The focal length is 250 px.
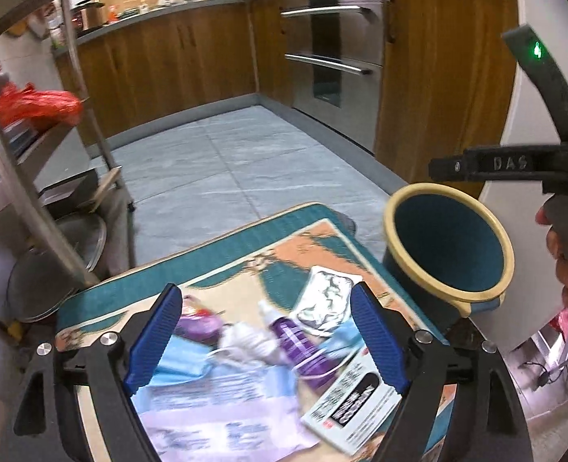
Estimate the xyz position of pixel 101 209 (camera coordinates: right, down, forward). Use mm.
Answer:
(-594, -65, 666)

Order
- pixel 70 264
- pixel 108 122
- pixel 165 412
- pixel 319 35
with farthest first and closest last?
pixel 108 122, pixel 319 35, pixel 70 264, pixel 165 412

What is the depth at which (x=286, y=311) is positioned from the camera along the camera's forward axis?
31.0cm

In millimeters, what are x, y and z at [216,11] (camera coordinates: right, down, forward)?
(-370, -1299, 1022)

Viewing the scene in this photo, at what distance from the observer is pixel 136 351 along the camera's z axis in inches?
2.51

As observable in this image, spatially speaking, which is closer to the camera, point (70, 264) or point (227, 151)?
point (70, 264)

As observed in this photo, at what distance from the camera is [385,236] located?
0.358 metres

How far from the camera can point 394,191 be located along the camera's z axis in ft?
2.620

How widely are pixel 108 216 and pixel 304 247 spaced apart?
2.063 feet

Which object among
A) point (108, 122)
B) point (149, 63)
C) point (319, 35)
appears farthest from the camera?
point (108, 122)

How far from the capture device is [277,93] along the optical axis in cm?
129.2

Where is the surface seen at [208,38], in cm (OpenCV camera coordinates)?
(-42.9, -114.9, 112.5)

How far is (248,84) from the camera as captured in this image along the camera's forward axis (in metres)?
1.460

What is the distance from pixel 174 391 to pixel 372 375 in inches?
7.90

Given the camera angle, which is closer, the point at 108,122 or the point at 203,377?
the point at 203,377

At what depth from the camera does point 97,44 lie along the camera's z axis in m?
0.812

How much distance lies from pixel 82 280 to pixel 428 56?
0.879 meters

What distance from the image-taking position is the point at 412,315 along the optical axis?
282 mm

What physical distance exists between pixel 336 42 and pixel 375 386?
3.163 feet

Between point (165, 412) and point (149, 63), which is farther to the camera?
point (149, 63)

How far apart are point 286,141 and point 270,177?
0.317 meters

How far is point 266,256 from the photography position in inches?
14.57

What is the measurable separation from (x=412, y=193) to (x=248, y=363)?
39.3cm
